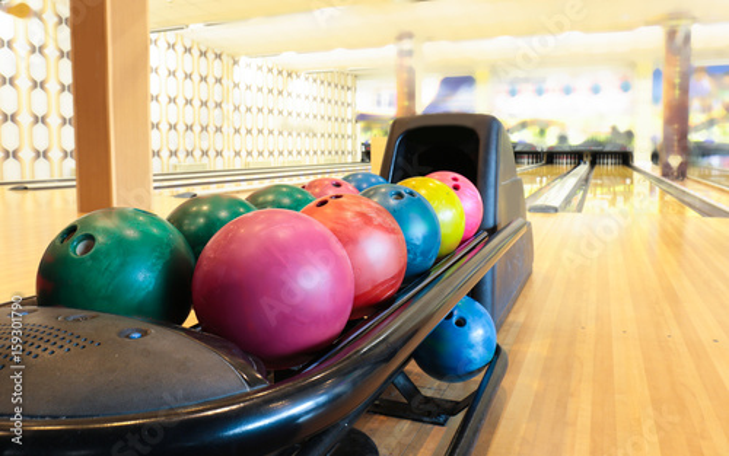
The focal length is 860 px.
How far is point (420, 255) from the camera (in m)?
1.776
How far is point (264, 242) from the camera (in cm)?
130.6
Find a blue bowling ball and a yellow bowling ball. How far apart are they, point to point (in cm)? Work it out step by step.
Blue bowling ball: at (411, 223), depth ≈ 177.1 cm
Yellow bowling ball: at (442, 210), depth ≈ 202.5 cm
Difference in the image plane ≈ 9.2 cm
Depth difference = 202.5 − 177.1 = 25.4 cm
Distance = √(difference in the image plane² + depth difference²) = √(9.2² + 25.4²) = 27.0 cm
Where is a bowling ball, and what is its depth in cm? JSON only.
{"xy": [118, 267], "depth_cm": 134.2}
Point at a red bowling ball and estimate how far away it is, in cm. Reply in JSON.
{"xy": [274, 286], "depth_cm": 128.3}
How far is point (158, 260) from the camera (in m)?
1.389
